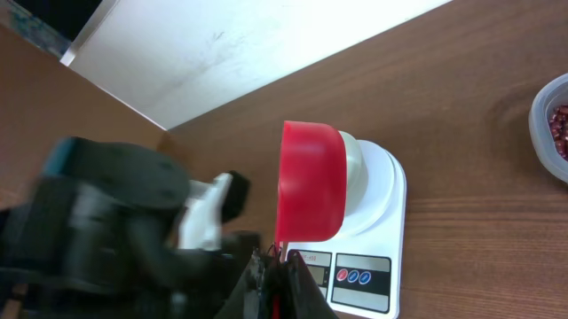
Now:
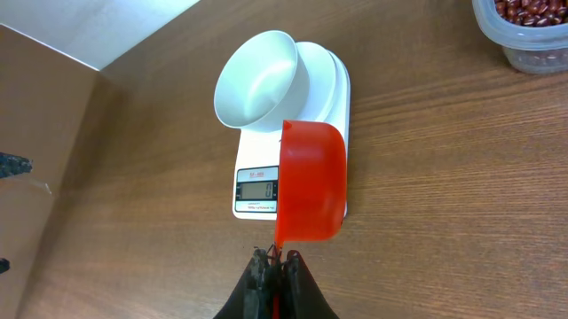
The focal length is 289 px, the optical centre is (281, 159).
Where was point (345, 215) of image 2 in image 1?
[398, 316]
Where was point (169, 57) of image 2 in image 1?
[233, 129]
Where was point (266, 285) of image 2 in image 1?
on the gripper
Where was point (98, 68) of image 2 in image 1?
[166, 128]
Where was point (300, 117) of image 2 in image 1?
[358, 210]
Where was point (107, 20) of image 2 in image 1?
[185, 93]
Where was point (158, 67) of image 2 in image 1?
[221, 137]
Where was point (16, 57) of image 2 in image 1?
[106, 115]
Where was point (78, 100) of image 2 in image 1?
hidden
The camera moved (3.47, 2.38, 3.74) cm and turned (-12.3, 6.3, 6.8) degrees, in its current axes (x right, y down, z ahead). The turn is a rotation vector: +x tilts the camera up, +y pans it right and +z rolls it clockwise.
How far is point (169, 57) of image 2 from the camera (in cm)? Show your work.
Same point in image 1: (233, 129)
Lens distortion: small
With the camera's turn undone = (233, 129) rotated by (12.3, -6.3, -6.8) degrees = (189, 71)
Shift in x = 189 - 169 = 20 px
Pixels from centre = 189 - 281 = -92 px
Depth = (focal length · move right - pixels from centre · move ahead) / shift = (289 · 3.47 - (-92) · 3.74) / 20 = (1002.83 - (-344.08)) / 20 = 1346.91 / 20 = 67.3 cm
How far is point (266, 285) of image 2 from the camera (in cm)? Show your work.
Same point in image 1: it moves with the camera, so can't triangulate
Depth by eye ≈ 7.0 cm
